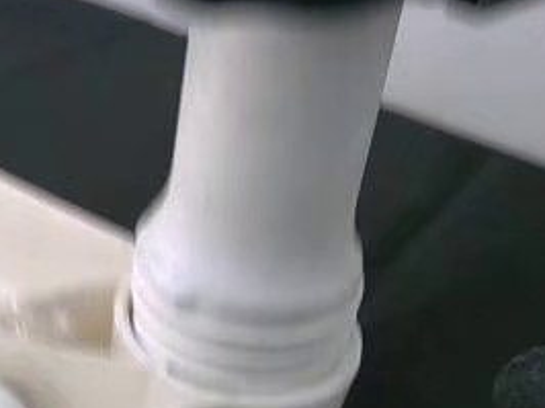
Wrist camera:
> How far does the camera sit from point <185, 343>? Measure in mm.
172
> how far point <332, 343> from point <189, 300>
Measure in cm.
3.4
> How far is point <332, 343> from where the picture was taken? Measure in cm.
18.2
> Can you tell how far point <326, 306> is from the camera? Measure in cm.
17.7
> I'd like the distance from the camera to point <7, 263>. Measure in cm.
24.2
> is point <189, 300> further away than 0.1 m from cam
yes
